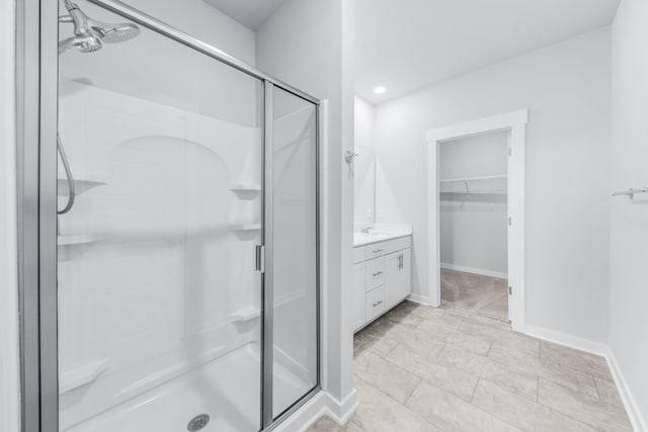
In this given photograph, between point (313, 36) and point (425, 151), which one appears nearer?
point (313, 36)

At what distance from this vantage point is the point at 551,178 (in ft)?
6.98

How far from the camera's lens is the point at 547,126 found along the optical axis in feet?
7.00

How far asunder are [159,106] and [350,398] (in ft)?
6.53

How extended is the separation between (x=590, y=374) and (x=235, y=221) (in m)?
2.62

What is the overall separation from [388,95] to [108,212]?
9.61ft

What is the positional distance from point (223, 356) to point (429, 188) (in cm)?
248

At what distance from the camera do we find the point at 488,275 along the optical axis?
13.2 feet

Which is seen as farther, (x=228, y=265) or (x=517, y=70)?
(x=517, y=70)

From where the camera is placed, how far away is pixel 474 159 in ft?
13.3

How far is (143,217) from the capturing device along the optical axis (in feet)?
4.79

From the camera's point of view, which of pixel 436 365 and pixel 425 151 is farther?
pixel 425 151

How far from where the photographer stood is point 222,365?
5.40 ft

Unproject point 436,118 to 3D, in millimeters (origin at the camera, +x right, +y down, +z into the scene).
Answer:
(1231, -1060, 2756)

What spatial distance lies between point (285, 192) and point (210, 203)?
661 millimetres

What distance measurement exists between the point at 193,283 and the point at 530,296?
2746 millimetres

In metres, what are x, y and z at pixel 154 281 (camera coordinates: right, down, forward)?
(-1.01, 0.39, 1.50)

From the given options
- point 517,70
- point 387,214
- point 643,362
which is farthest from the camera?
point 387,214

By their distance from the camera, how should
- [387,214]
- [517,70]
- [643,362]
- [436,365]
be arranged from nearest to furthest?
[643,362], [436,365], [517,70], [387,214]

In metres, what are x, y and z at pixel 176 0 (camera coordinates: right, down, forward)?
(-0.92, -1.35, 1.58)

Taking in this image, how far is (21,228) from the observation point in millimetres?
646

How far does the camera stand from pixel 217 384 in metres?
1.52

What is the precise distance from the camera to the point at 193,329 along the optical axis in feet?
5.44
